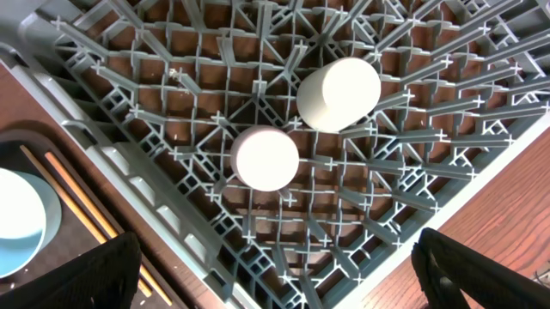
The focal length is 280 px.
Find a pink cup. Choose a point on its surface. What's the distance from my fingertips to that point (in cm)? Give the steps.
Where the fingertips would meet: at (271, 255), depth ≈ 9.5 cm
Pink cup: at (265, 158), depth ≈ 25.0 cm
Forward = object depth − fingertip depth = 25.0 − 9.5 = 15.5 cm
Right of the fingertips ≈ -0.6 cm
Down from the fingertips ≈ -3.0 cm
Total distance = √(forward² + right² + down²) = √(15.5² + (-0.6)² + (-3.0)²) = 15.8 cm
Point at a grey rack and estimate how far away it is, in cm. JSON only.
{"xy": [129, 129], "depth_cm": 33.8}
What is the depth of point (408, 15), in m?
0.352
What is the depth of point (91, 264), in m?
0.072
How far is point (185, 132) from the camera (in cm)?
34.7
